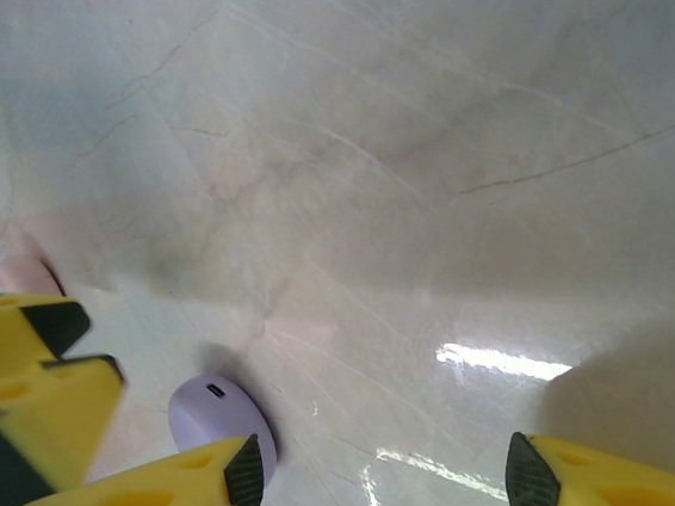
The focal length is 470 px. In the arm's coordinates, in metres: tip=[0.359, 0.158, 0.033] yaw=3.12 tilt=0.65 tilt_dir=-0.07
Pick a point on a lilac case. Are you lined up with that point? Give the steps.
Lilac case: pixel (214, 414)
Spot straight below the gripper: (442, 400)
Offset right in the image ≈ -0.080 m
Offset up in the image ≈ -0.036 m
Image right, in the arm's axes = (cos(yaw), sin(yaw)) = (cos(3.12), sin(3.12)) = (-1.000, 0.022)
Image up, in the arm's axes = (-sin(yaw), cos(yaw)) = (-0.022, -1.000)
Move = offset right × image right + offset up × image up = -0.080 × (-1.000, 0.022) + (-0.036) × (-0.022, -1.000) = (0.081, 0.034) m
Target = tip + move = (0.359, 0.158) + (0.081, 0.034) = (0.440, 0.192) m
Length of the move = √(0.081² + 0.034²) = 0.088 m
Lined up (within 0.02 m)? 0.088 ≥ 0.02, so no
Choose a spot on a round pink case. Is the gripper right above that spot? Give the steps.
Round pink case: pixel (24, 278)
Spot straight below the gripper: (442, 400)
Offset right in the image ≈ -0.259 m
Offset up in the image ≈ -0.033 m (measured parallel to the ground, though from here the point appears above the landing spot)
Image right, in the arm's axes = (cos(yaw), sin(yaw)) = (cos(3.12), sin(3.12)) = (-1.000, 0.022)
Image up, in the arm's axes = (-sin(yaw), cos(yaw)) = (-0.022, -1.000)
Move = offset right × image right + offset up × image up = -0.259 × (-1.000, 0.022) + (-0.033) × (-0.022, -1.000) = (0.260, 0.027) m
Target = tip + move = (0.359, 0.158) + (0.260, 0.027) = (0.619, 0.185) m
Length of the move = √(0.260² + 0.027²) = 0.261 m
Lined up (within 0.02 m)? 0.261 ≥ 0.02, so no
